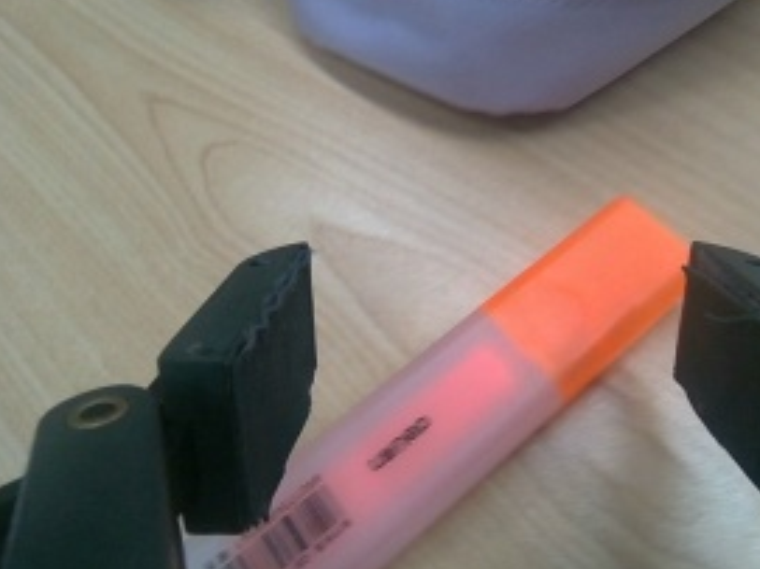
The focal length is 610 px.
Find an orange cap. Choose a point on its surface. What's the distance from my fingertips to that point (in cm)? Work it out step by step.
Where the fingertips would meet: at (492, 295), depth ≈ 11.2 cm
Orange cap: at (576, 309), depth ≈ 11.4 cm
Ahead = object depth − fingertip depth = 11.4 − 11.2 = 0.2 cm
Right of the fingertips ≈ 1.6 cm
Down from the fingertips ≈ 0.3 cm
Straight-line distance = √(ahead² + right² + down²) = √(0.2² + 1.6² + 0.3²) = 1.6 cm
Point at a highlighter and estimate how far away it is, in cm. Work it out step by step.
Location: (430, 433)
Opposite edges: (405, 369), (487, 472)
Apparent span = √((487 − 405)² + (472 − 369)²) = 132 px
Actual span ≈ 2.3 cm
Distance = focal length × actual span ÷ apparent span = 610 × 2.3 ÷ 132 = 10.6 cm
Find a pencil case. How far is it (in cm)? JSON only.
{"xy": [500, 9], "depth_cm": 13.2}
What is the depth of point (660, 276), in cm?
11.9
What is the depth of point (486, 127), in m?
0.160
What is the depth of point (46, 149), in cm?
16.9
